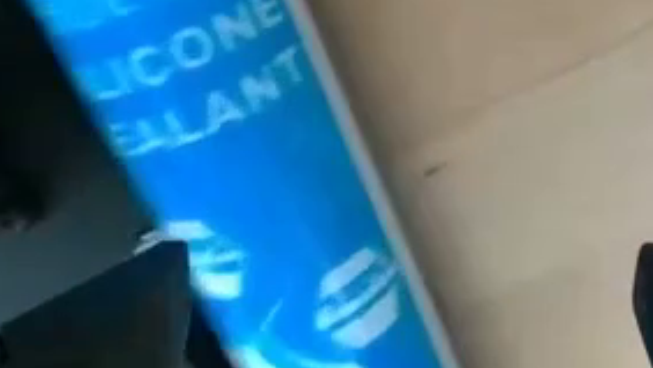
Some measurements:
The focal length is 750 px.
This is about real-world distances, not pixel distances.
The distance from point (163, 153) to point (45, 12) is 3.2 cm.
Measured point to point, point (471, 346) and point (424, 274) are 2.6 cm apart.
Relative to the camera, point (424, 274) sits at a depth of 19.6 cm.
